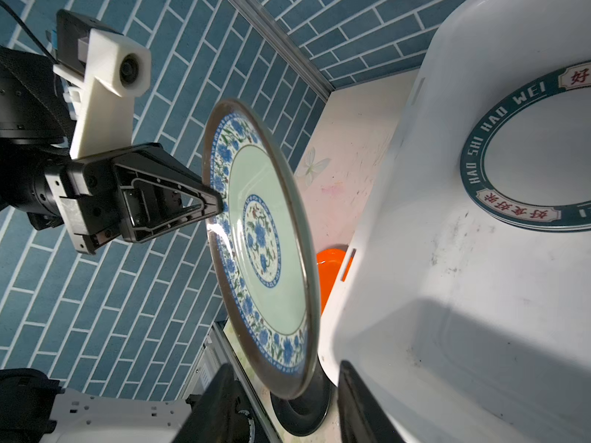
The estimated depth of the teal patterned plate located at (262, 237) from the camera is 6.6 inches.
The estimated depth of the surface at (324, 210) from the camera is 22.2 inches.
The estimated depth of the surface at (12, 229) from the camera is 17.4 inches.
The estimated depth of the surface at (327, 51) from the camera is 25.2 inches.
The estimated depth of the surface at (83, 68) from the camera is 5.6 inches.
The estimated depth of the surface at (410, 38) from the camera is 20.0 inches.
